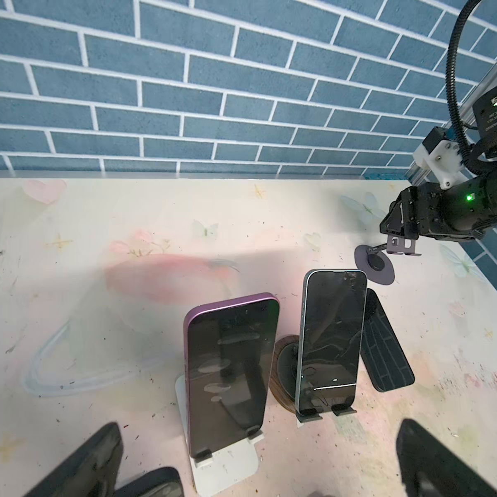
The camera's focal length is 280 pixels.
**Question:** If the purple phone at 230,328 were nudged slightly rightward in the image, would it get farther sideways from the pale-edged phone at 332,295?
**Answer:** no

**Question:** If a spotlight sweeping sideways lit the purple phone at 230,328 first and then the pale-edged phone at 332,295, which way was it moving, right or left?
**Answer:** right

